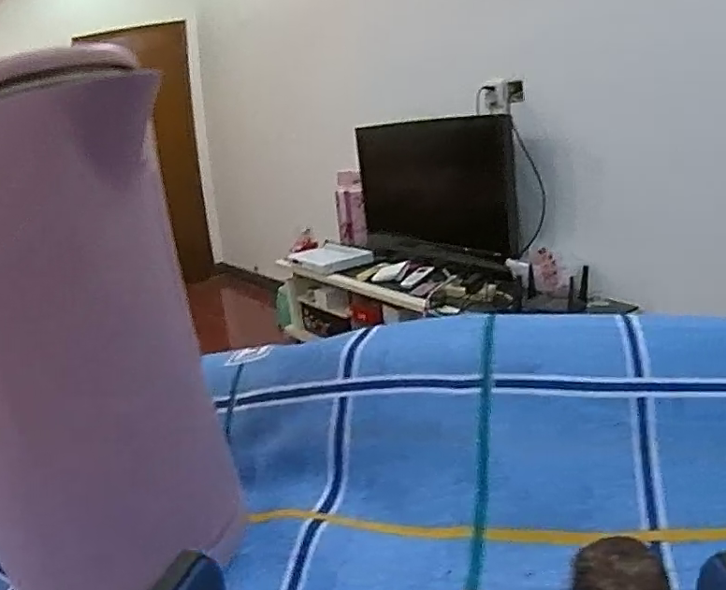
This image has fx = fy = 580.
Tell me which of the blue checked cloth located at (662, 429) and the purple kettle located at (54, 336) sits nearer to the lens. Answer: That's the purple kettle.
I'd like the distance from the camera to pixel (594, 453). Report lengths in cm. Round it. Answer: 25cm, roughly.
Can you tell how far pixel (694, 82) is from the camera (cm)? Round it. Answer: About 120cm from the camera.
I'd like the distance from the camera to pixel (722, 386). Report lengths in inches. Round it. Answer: Estimated at 10in.
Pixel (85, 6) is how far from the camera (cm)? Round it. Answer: It's 358cm away.
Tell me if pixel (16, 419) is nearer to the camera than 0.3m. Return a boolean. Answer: true
